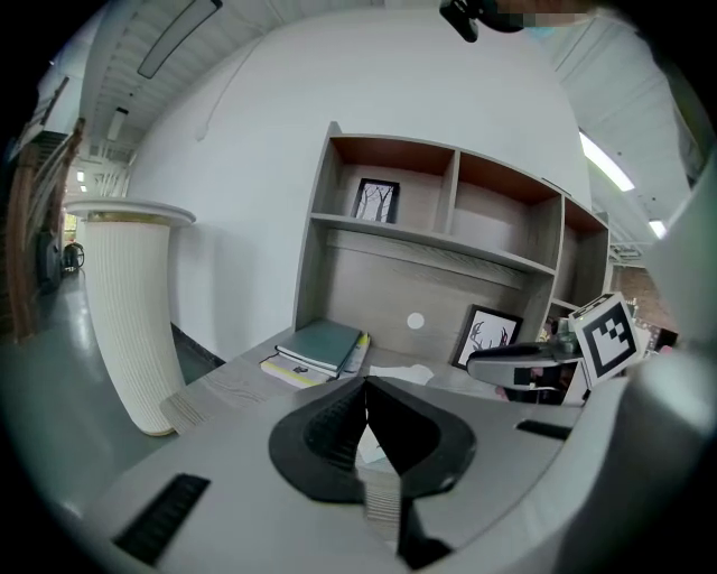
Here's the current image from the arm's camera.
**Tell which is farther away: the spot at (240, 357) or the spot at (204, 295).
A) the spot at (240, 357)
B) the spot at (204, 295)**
B

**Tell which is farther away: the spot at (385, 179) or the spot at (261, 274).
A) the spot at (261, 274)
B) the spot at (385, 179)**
A

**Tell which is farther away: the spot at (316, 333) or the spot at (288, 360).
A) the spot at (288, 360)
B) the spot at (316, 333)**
B

